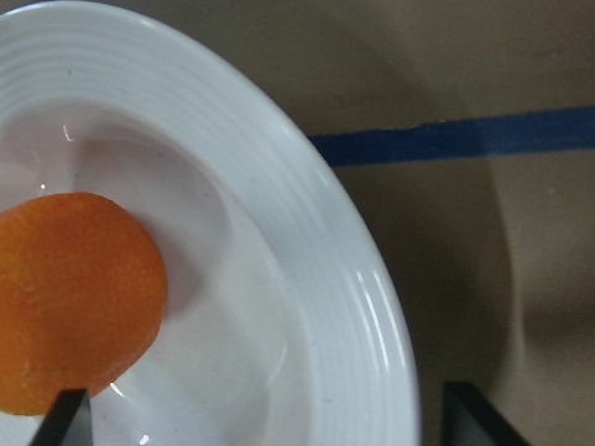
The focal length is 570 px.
Horizontally in the image, which side of the orange at (48, 295) is the gripper on?
A. right
B. left
A
To bring the orange at (48, 295) to the white round plate at (273, 382), is the motion to the right or to the left in the image?
A. right
B. left
A
If the gripper moves 2 centimeters forward, will its fingertips undershoot the orange at (48, 295)?
A. No
B. Yes
A
with the orange at (48, 295) as reference, is the white round plate at (273, 382) up or down in the image
A. down
B. up
A
Would the fingertips go beyond being level with the white round plate at (273, 382) if the gripper moved 6.9 centimeters the way it points?
A. Yes
B. No
A
